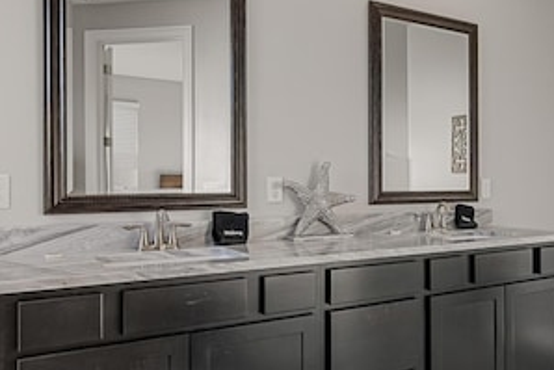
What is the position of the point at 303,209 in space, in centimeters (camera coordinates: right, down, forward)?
(13, 11, 271)

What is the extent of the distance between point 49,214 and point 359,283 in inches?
45.3

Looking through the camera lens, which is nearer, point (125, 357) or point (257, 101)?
point (125, 357)

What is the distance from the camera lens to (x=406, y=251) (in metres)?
2.28

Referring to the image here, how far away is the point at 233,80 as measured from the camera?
102 inches

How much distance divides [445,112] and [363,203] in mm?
738

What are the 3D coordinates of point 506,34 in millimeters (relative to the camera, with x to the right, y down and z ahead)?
(1389, -913, 3419)

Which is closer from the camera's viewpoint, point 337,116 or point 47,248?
point 47,248

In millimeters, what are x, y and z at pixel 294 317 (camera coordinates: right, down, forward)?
(67, 468, 2054)

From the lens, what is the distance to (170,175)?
2.48 meters

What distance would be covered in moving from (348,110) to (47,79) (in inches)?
50.8

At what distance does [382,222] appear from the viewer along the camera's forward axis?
293 centimetres

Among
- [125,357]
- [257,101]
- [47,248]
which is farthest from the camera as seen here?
[257,101]

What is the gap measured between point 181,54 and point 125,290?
1.11m

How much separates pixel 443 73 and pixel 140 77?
160cm

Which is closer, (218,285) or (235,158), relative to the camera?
(218,285)

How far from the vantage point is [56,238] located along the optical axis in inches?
89.7

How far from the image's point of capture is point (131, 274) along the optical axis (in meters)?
1.82

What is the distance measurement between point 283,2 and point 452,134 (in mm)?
1152

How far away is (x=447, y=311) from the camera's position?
7.78 ft

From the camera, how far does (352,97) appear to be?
2888 millimetres

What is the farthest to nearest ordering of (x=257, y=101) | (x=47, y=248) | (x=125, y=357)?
(x=257, y=101) → (x=47, y=248) → (x=125, y=357)

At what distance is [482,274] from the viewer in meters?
2.48
